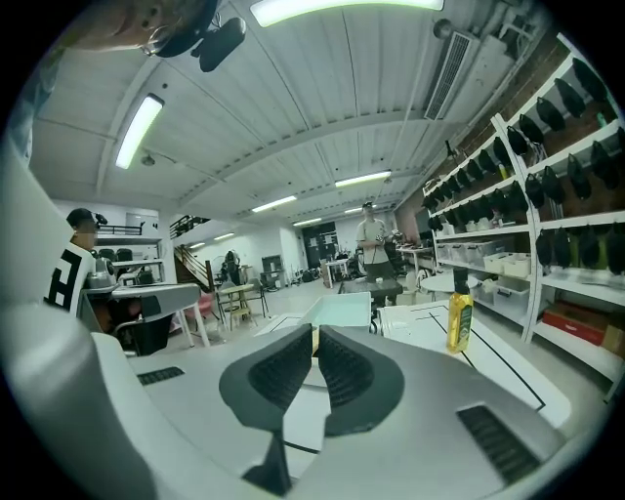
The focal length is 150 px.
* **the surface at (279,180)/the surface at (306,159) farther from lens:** surface at (279,180)
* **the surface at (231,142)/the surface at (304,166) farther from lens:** surface at (304,166)
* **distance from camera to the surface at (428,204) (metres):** 2.4
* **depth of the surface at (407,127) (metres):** 1.9
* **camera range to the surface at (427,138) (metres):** 2.1
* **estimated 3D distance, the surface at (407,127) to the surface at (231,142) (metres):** 3.0
